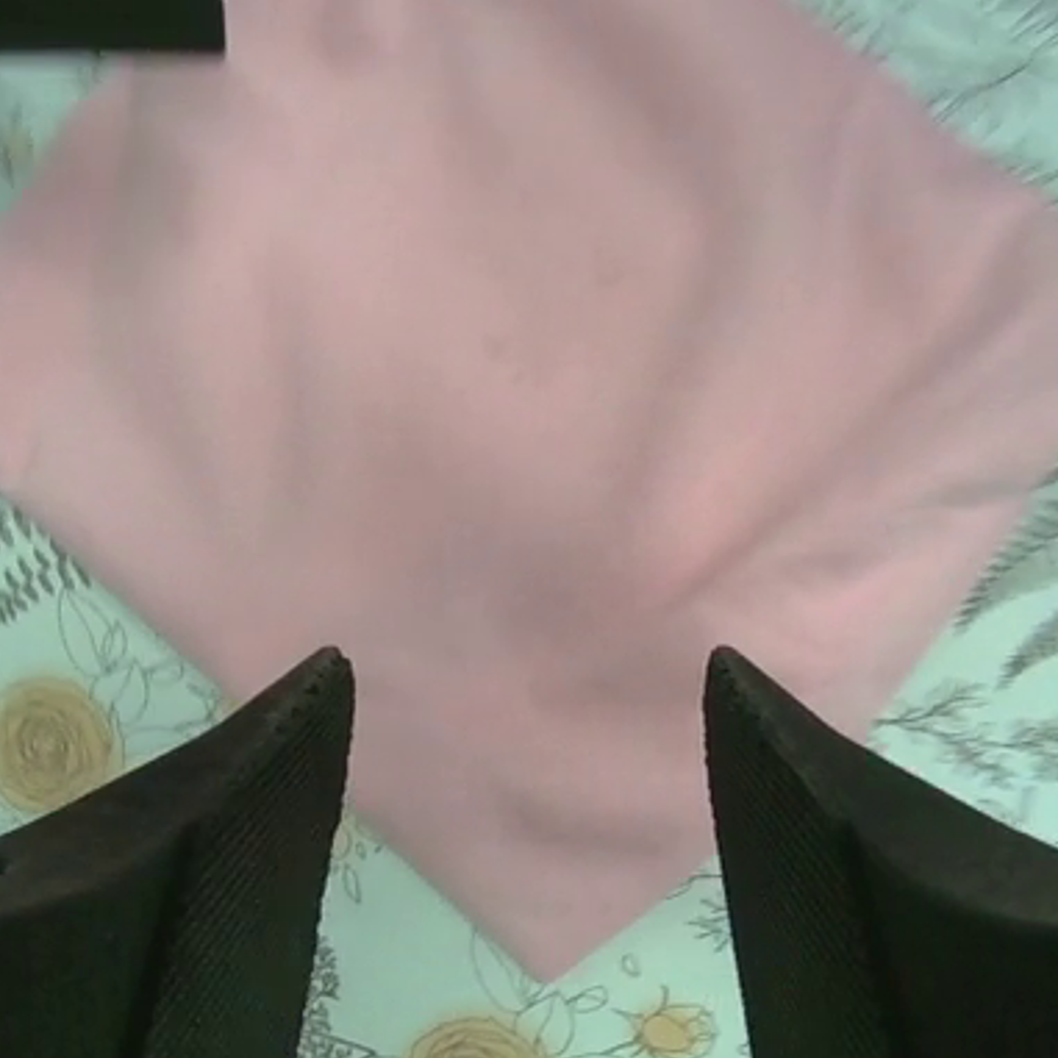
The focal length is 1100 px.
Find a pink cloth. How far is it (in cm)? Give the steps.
Position in the image: (529, 334)
Endpoints: (242, 690), (804, 15)
Size in the image = √((804 − 242)² + (690 − 15)²) = 878 px
Physical size ≈ 22.0 cm
Depth = focal length × physical size / size in the image = 1100 × 22.0 / 878 = 27.6 cm
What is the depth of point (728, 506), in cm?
26.2
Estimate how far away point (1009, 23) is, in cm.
26.6
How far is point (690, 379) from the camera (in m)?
0.26
